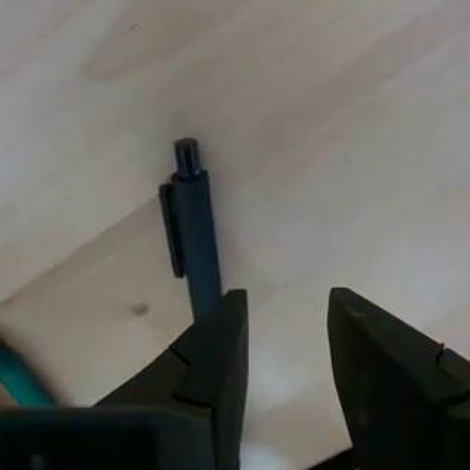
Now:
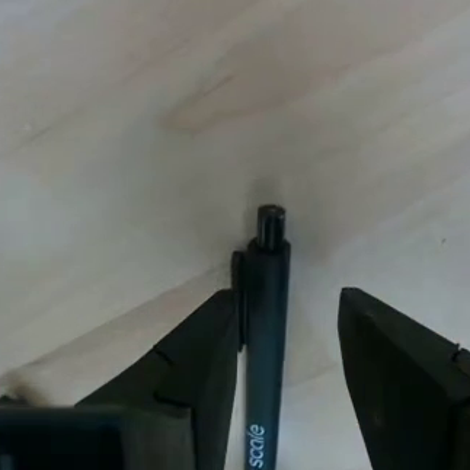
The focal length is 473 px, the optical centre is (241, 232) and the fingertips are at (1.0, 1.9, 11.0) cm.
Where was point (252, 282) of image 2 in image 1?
[177, 209]
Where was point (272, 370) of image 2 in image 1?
[209, 290]
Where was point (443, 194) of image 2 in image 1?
[338, 117]
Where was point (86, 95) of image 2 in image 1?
[13, 53]
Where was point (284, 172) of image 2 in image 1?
[192, 107]
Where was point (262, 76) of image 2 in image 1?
[161, 22]
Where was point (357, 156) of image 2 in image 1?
[255, 87]
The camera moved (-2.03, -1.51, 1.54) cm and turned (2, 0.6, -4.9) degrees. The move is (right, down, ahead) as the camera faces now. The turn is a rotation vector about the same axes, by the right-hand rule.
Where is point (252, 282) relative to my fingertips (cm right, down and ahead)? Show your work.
In image 1: (177, 209)
Lens distortion: small
Corrected for the turn = (177, 209) rotated by (-2, -0.6, 4.9) degrees = (174, 220)
Parallax in x = 174 - 252 = -78 px
Pixels from centre = 174 - 241 = -67 px
Depth = (focal length * move right - pixels from centre * move ahead) / parallax = (473 * (-2.03) - (-67) * 1.54) / (-78) = (-960.19 - (-103.18)) / (-78) = -857.01 / (-78) = 11.0 cm
Right of the camera = (x - centre x) * depth / focal length = (252 - 241) * 11.0 / 473 = 0.3 cm
Down from the camera = (y - centre y) * depth / focal length = (282 - 232) * 11.0 / 473 = 1.2 cm
From the fingertips = (right, down, depth) - fingertips = (0.3, 1.2, 11.0) - (1.0, 1.9, 11.0) = (-0.7, -0.7, 0.0) cm
Would the fingertips close on that exact spot? yes
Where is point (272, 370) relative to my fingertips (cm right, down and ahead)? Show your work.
In image 1: (209, 290)
Lens distortion: small
Corrected for the turn = (209, 290) rotated by (-2, -0.6, 4.9) degrees = (198, 304)
Parallax in x = 198 - 272 = -74 px
Pixels from centre = 198 - 241 = -43 px
Depth = (focal length * move right - pixels from centre * move ahead) / parallax = (473 * (-2.03) - (-43) * 1.54) / (-74) = (-960.19 - (-66.22)) / (-74) = -893.97 / (-74) = 12.1 cm
Right of the camera = (x - centre x) * depth / focal length = (272 - 241) * 12.1 / 473 = 0.8 cm
Down from the camera = (y - centre y) * depth / focal length = (370 - 232) * 12.1 / 473 = 3.5 cm
From the fingertips = (right, down, depth) - fingertips = (0.8, 3.5, 12.1) - (1.0, 1.9, 11.0) = (-0.2, 1.6, 1.1) cm
Would the fingertips close on that exact spot? no
